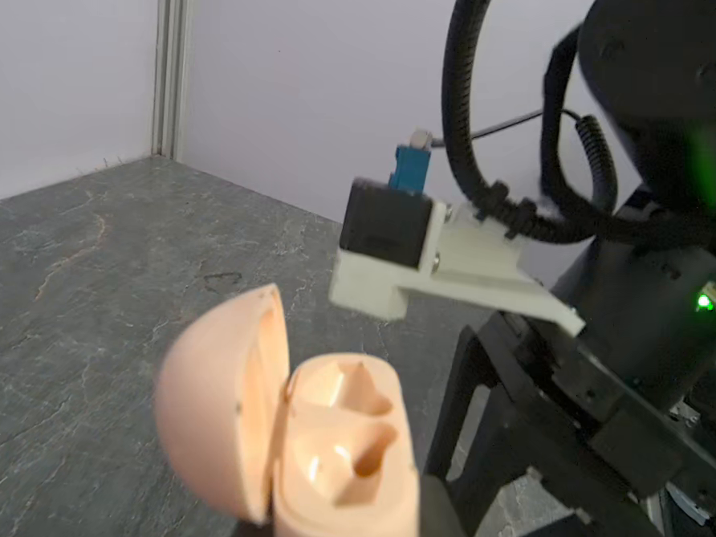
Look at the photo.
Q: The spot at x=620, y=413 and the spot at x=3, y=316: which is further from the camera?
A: the spot at x=3, y=316
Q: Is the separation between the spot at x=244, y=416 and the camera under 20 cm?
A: yep
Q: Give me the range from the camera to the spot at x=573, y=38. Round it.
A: 17 cm
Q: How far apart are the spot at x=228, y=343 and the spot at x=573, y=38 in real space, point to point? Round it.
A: 15 cm
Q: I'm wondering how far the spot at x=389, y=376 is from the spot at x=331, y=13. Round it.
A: 73 cm
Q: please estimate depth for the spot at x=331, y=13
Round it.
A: 73 cm
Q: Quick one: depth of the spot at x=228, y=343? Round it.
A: 8 cm
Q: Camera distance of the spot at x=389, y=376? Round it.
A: 9 cm
